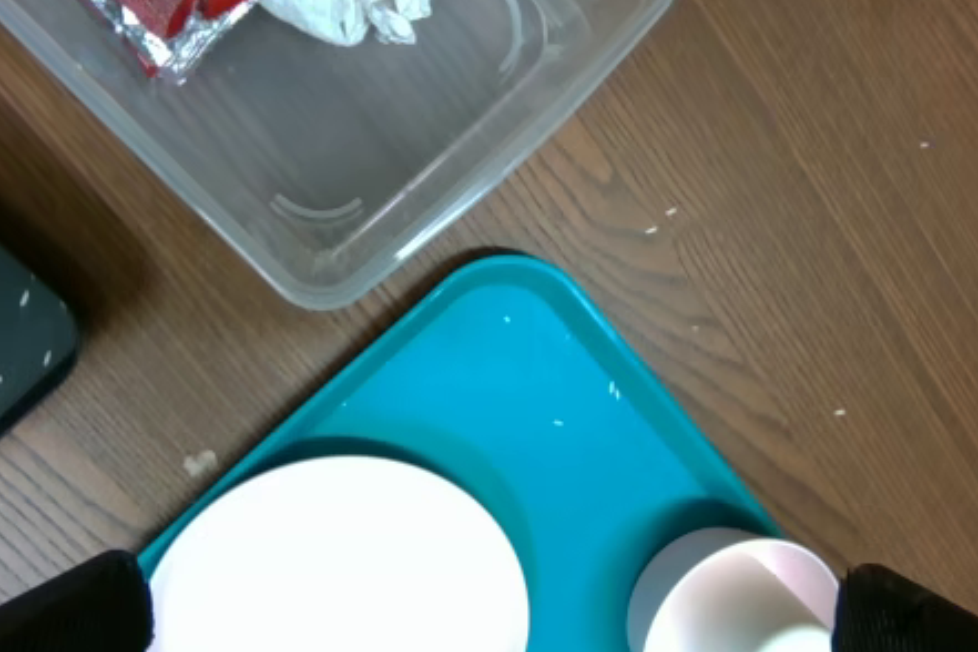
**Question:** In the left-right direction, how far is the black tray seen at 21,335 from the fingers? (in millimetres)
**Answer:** Left: 205 millimetres

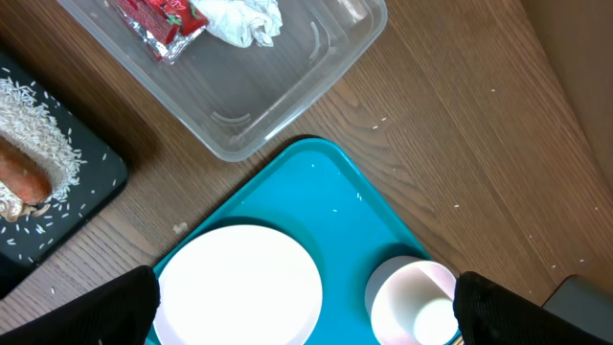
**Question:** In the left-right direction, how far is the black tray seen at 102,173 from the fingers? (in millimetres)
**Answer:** Left: 205 millimetres

